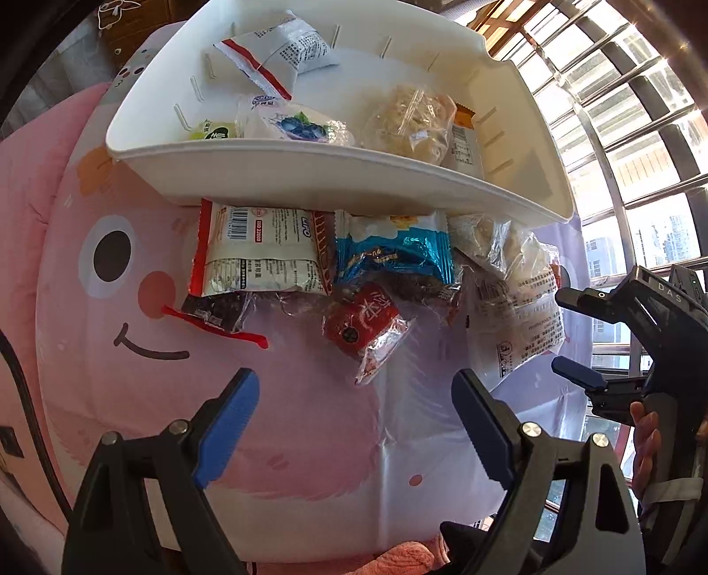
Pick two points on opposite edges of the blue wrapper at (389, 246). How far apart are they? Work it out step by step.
Physical span ≈ 7.2 cm
Opposite edges: (336, 246), (450, 247)
Span in pixels = √((450 − 336)² + (247 − 246)²) = 114 px
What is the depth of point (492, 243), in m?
0.154
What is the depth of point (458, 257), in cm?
17.0
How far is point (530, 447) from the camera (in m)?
0.060
